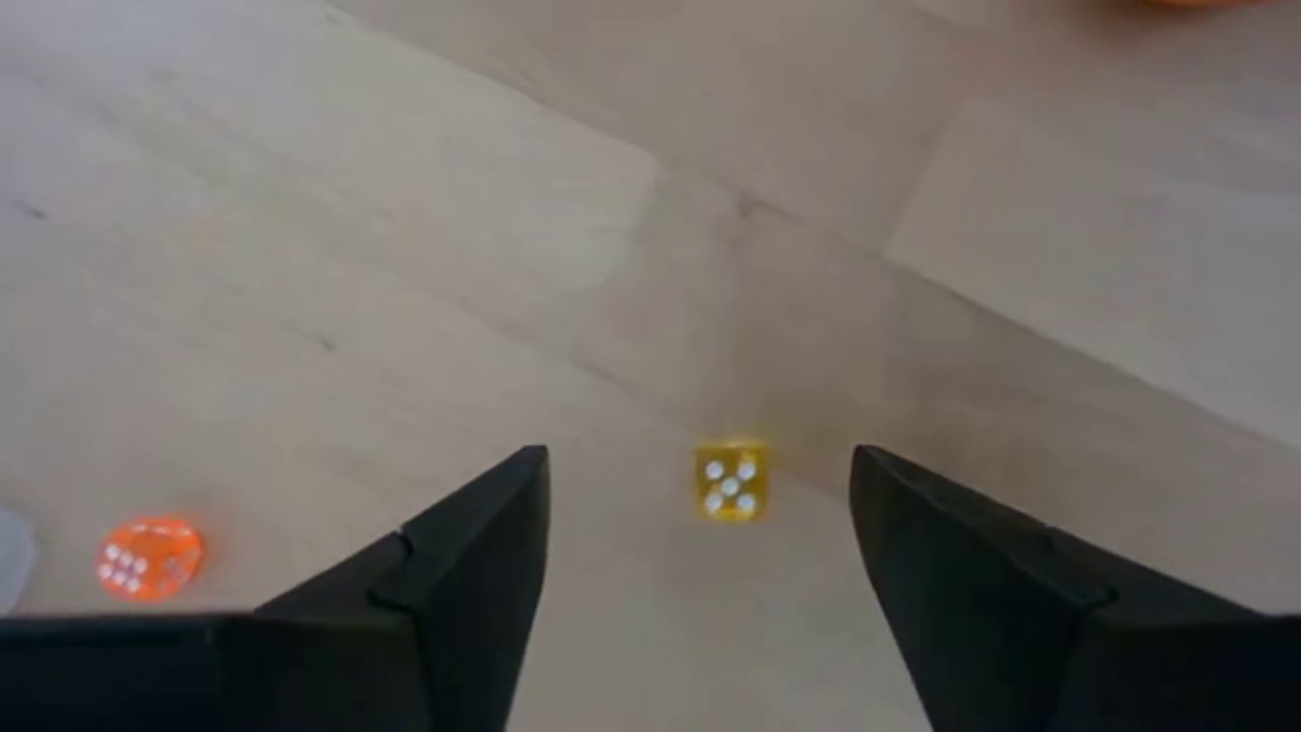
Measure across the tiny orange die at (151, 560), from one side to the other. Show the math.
True span: about 1.9 cm
Opposite edges: (151, 517), (151, 600)
Span in pixels = 600 - 517 = 83 px
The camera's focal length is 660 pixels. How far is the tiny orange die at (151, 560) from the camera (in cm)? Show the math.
Distance = focal length * true span / span in pixels = 660 * 1.9 / 83 = 15.1 cm
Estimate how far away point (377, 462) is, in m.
0.147
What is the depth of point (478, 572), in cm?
7.1
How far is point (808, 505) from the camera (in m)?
0.135
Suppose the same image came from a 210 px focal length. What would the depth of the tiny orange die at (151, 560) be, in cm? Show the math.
Distance = focal length * true span / span in pixels = 210 * 1.9 / 83 = 4.8 cm
